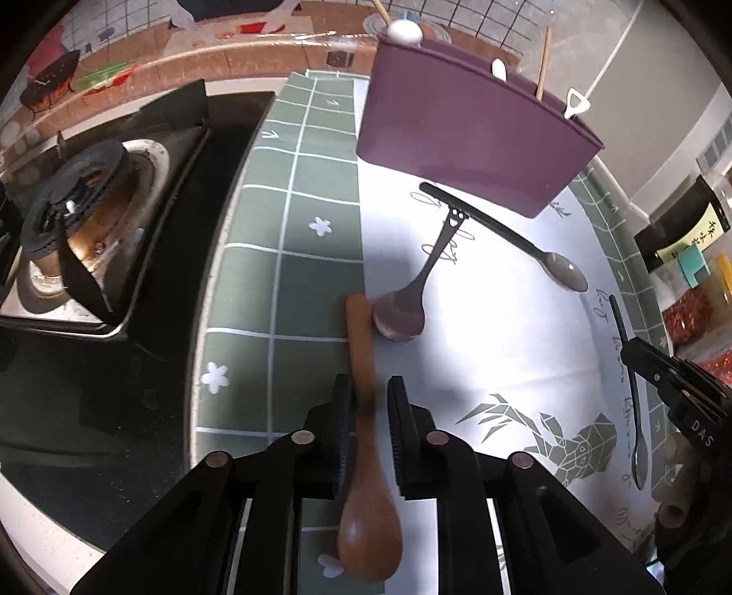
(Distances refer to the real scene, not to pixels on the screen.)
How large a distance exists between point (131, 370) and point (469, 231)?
235 mm

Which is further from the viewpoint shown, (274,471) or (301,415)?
(301,415)

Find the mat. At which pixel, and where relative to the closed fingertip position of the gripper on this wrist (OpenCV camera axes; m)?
(481, 330), offset (0.069, -0.022, 0.030)

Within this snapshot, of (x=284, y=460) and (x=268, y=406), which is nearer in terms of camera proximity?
(x=284, y=460)

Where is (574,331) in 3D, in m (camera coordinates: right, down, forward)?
(0.165, 0.017, 0.180)

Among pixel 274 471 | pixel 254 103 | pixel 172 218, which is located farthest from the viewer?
pixel 254 103

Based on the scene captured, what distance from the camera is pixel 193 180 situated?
6.27 inches

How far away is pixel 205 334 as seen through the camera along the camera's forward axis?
0.122 meters

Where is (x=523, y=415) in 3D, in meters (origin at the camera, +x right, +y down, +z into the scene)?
(0.094, 0.064, 0.142)

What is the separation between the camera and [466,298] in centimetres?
16.8

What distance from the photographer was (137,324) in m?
0.114

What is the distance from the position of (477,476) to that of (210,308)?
13.5 cm

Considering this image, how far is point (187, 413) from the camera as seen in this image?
0.346ft

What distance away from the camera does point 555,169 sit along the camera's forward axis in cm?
16.8

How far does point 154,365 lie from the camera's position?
0.109 metres

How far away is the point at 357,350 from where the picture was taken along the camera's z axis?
0.135m

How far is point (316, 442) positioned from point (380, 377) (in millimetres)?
63

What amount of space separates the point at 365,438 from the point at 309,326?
61 mm
